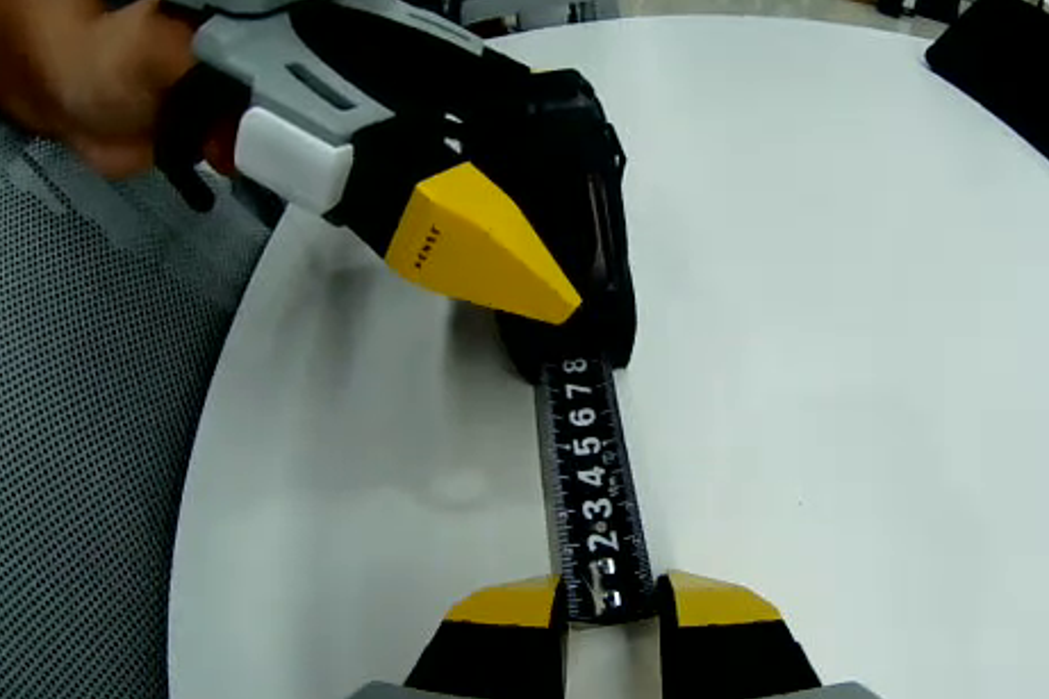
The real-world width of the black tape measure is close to 24 millimeters.
